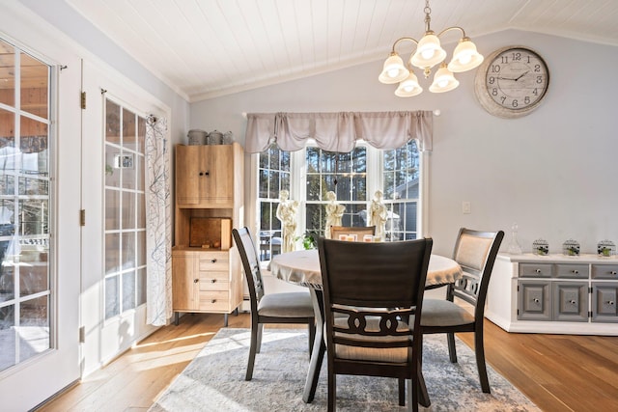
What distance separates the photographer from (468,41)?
1930 millimetres

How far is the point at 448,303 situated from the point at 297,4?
7.67ft

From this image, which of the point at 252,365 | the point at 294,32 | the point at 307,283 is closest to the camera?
the point at 307,283

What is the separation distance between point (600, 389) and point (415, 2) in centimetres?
299

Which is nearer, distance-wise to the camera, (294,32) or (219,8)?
(219,8)

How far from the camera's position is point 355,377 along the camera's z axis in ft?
7.09

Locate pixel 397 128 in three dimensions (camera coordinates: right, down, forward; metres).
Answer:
(0.92, -0.80, 3.46)

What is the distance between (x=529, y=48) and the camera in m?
3.48

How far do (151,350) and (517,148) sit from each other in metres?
3.91

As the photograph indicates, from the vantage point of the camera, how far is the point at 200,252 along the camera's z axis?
3.14 m

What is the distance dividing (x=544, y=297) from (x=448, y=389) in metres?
1.64

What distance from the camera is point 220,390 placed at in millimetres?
2000

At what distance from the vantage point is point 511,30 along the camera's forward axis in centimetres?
350

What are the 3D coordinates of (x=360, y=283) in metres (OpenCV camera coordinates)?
(0.22, 0.33, 1.44)

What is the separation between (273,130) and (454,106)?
1919mm

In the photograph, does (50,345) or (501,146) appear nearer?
(50,345)

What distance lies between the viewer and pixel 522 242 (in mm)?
3484

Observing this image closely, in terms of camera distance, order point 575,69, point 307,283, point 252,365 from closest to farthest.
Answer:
point 307,283 < point 252,365 < point 575,69

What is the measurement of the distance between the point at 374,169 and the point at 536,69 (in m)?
1.92

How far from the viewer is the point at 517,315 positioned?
3.02 metres

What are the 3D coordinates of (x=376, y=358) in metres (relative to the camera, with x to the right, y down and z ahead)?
(0.30, 0.69, 1.51)

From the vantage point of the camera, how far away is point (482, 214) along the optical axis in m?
3.51
